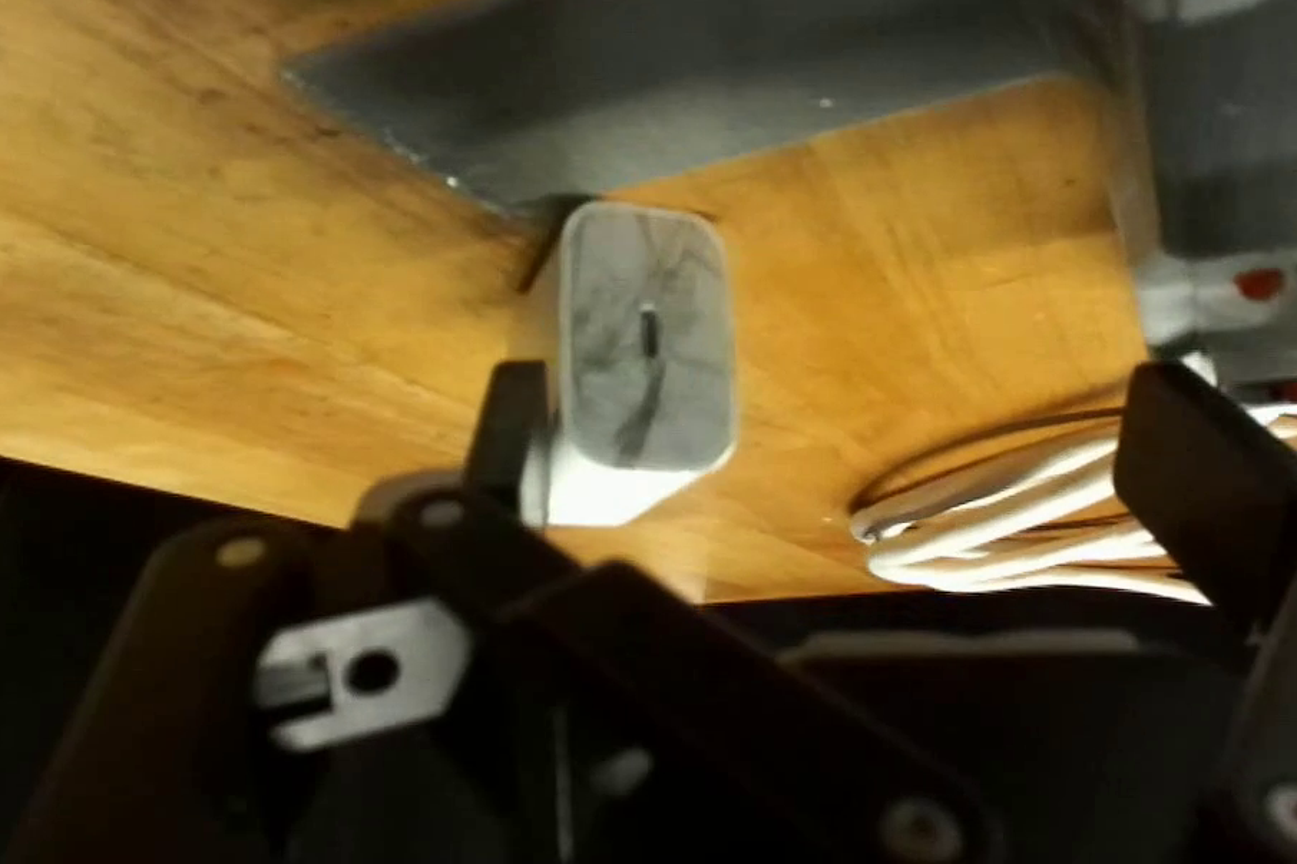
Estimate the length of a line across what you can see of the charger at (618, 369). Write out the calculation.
Physical span ≈ 2.8 cm
Edge pixels: (553, 361), (736, 385)
Span in pixels = √((736 - 553)² + (385 - 361)²) = 185 px
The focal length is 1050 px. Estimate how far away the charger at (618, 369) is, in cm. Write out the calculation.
Depth = focal length · physical span / span in pixels = 1050 · 2.8 / 185 = 15.9 cm
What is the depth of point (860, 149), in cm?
14.9
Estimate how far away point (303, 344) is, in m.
0.225
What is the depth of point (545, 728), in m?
0.088
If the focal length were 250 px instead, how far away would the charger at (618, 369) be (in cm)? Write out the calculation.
Depth = focal length · physical span / span in pixels = 250 · 2.8 / 185 = 3.8 cm
